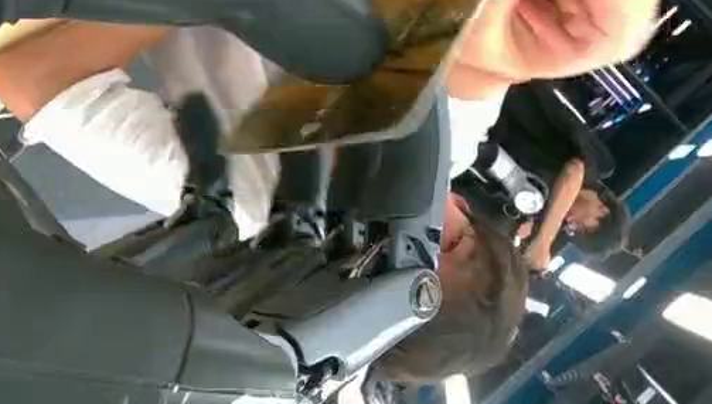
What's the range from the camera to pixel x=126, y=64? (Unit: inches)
24.3 in.

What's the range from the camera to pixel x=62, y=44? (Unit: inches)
22.8 in.

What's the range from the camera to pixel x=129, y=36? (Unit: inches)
23.8 in.

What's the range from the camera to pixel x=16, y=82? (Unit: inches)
22.4 in.

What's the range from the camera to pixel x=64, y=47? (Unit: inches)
22.8 in.

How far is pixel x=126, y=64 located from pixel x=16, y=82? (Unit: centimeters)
10.0 cm.

